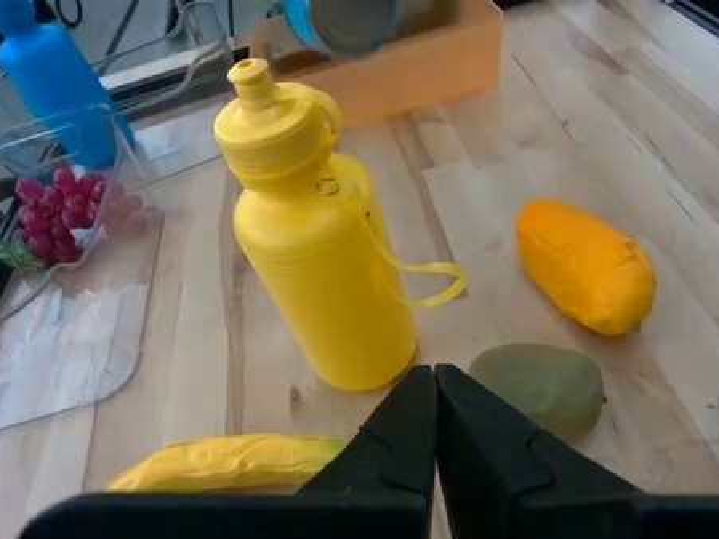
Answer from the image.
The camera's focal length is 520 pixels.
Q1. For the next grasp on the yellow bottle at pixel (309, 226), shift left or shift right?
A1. left

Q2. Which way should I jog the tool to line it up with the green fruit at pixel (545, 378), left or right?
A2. right

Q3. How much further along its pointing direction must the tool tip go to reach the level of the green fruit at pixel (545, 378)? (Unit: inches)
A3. 5.2

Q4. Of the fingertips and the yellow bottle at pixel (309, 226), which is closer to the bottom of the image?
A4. the fingertips

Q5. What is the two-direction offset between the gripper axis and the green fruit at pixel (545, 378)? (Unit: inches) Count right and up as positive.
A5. (2.7, -2.9)

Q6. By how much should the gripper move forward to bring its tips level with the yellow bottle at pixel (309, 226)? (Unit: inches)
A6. 5.1

